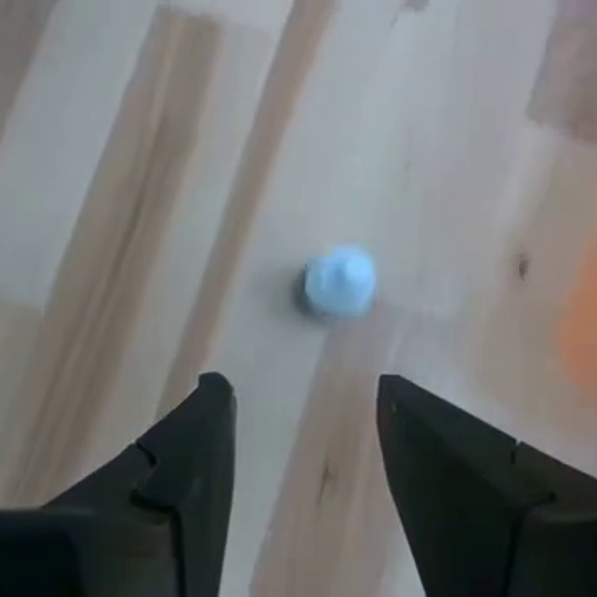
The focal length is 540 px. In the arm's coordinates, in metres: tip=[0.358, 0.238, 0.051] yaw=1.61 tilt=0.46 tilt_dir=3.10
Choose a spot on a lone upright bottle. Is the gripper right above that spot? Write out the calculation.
Lone upright bottle: pixel (340, 284)
Going straight down, the gripper lands at: (281, 379)
Gap right in the picture ≈ 0.011 m
Gap up in the picture ≈ 0.025 m
Picture right, in the arm's axes = (cos(yaw), sin(yaw)) = (cos(1.61), sin(1.61)) = (-0.039, 0.999)
Picture up, in the arm's axes = (-sin(yaw), cos(yaw)) = (-0.999, -0.039)
Move = gap right × picture right + gap up × picture up = 0.011 × (-0.039, 0.999) + 0.025 × (-0.999, -0.039) = (-0.025, 0.010) m
Goal = tip + move = (0.358, 0.238) + (-0.025, 0.010) = (0.333, 0.248) m
Distance to move = √((-0.025)² + 0.010²) = 0.027 m
Lined up (within 0.02 m)? 0.027 ≥ 0.02, so no
